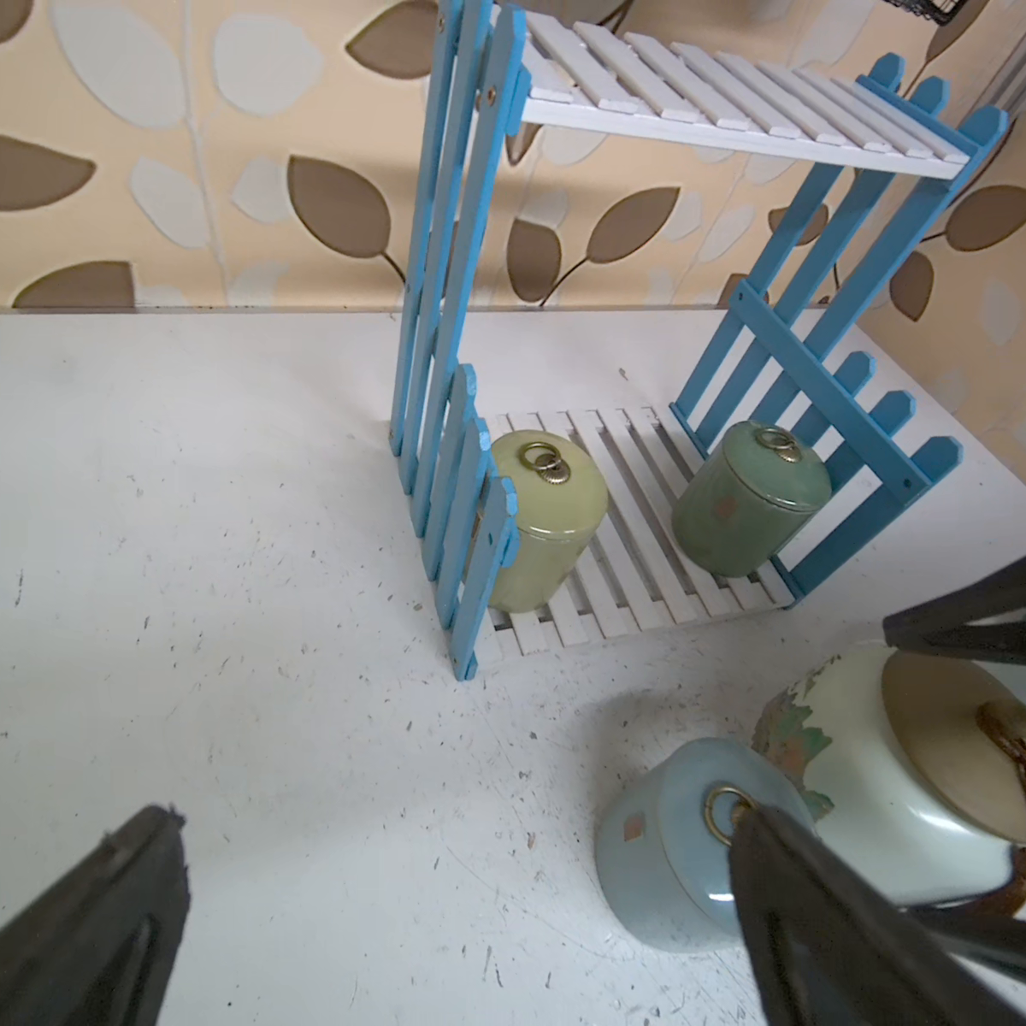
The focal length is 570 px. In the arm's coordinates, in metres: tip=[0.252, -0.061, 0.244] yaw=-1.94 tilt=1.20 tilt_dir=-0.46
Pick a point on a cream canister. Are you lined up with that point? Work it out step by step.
Cream canister: at (915, 781)
Where the gripper would land if it went straight down: (360, 973)
Offset right in the image ≈ 0.260 m
Offset up in the image ≈ 0.067 m
Image right, in the arm's axes = (cos(yaw), sin(yaw)) = (cos(-1.94), sin(-1.94)) = (-0.361, -0.933)
Image up, in the arm's axes = (-sin(yaw), cos(yaw)) = (0.933, -0.361)
Move = offset right × image right + offset up × image up = 0.260 × (-0.361, -0.933) + 0.067 × (0.933, -0.361) = (-0.031, -0.267) m
Goal = tip + move = (0.252, -0.061) + (-0.031, -0.267) = (0.221, -0.328) m
Length of the move = √((-0.031)² + (-0.267)²) = 0.269 m
Lined up (within 0.02 m)? 0.269 ≥ 0.02, so no
